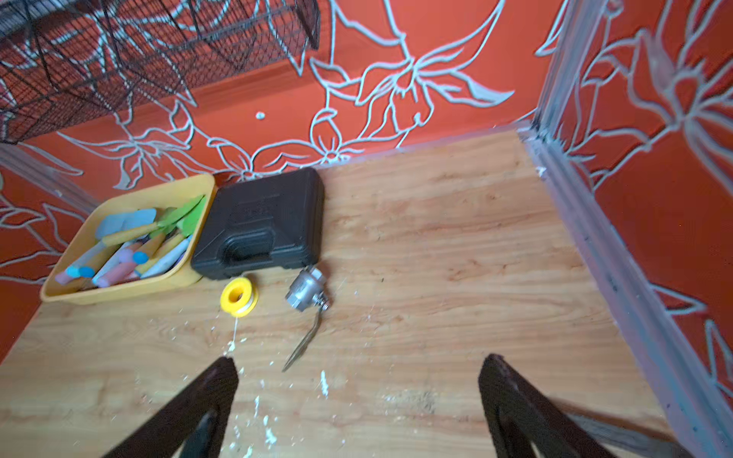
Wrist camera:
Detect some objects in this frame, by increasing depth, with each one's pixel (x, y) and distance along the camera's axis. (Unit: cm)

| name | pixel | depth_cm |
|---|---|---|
| black plastic tool case | [276, 220] | 46.1 |
| yellow tape roll | [239, 297] | 47.1 |
| yellow plastic bin | [176, 193] | 64.4 |

